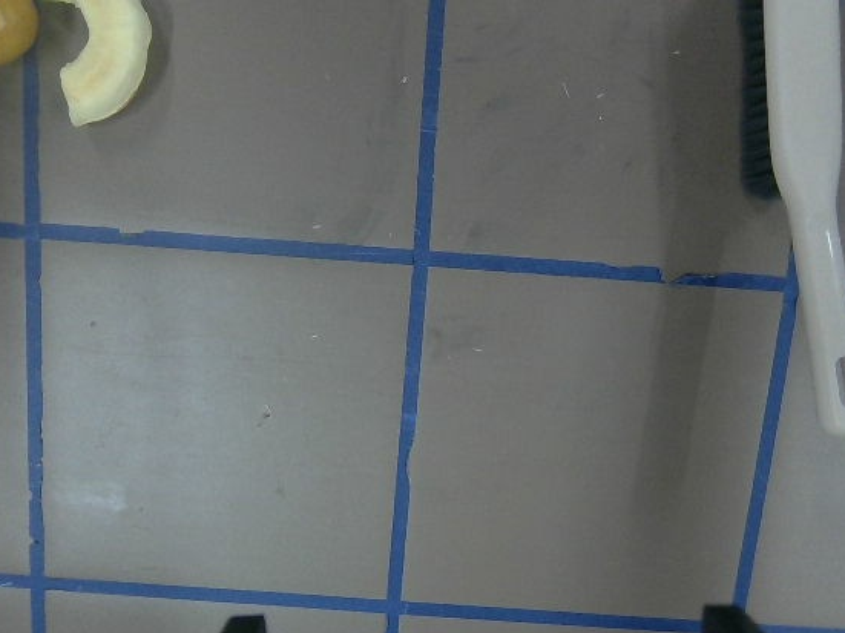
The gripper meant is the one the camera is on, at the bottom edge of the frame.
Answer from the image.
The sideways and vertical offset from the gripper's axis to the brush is 18.1 cm to the right and 19.5 cm up.
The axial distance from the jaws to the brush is 24.0 cm.
